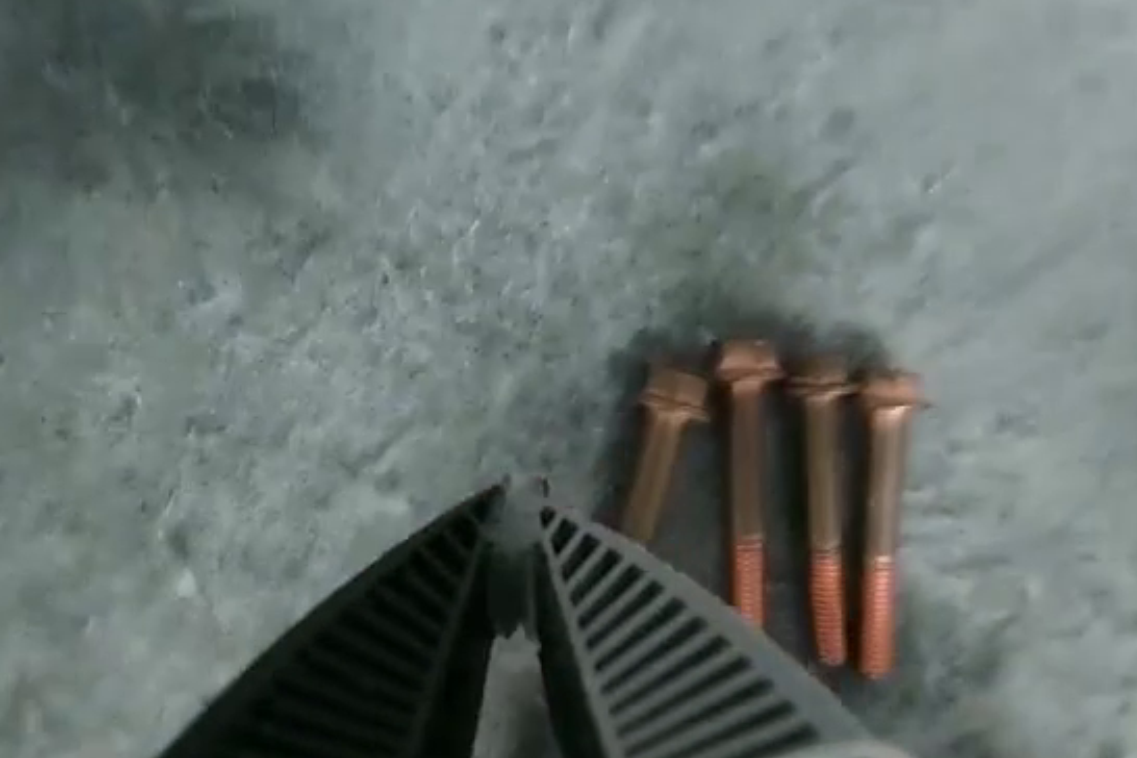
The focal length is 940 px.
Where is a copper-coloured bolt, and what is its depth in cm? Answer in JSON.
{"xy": [673, 398], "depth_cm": 21.1}
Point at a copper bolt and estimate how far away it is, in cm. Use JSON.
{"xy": [821, 384], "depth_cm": 21.9}
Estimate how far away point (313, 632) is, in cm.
10.0
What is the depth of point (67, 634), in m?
0.193
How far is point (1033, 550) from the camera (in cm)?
24.1
